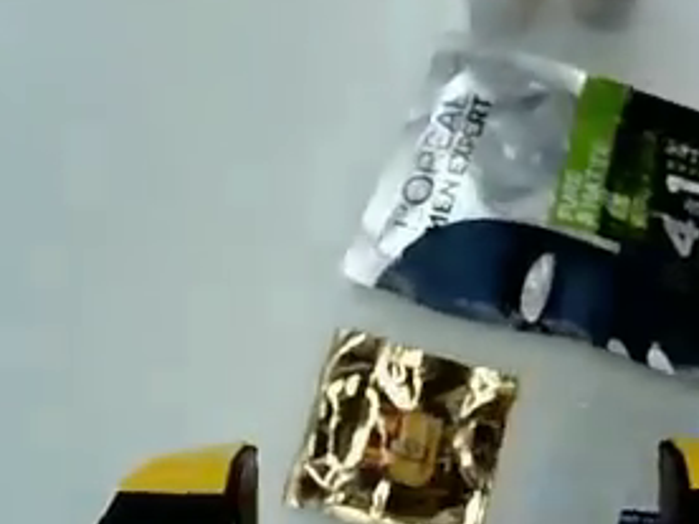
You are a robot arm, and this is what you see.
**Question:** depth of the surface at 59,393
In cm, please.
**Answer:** about 19.1 cm

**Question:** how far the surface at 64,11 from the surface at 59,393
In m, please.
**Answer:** about 0.231 m

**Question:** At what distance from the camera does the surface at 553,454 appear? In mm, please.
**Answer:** about 158 mm

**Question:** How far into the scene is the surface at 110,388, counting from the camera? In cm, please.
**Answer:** about 18.9 cm

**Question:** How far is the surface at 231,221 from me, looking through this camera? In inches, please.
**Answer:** about 8.1 in

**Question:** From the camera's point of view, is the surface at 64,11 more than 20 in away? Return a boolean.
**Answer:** false

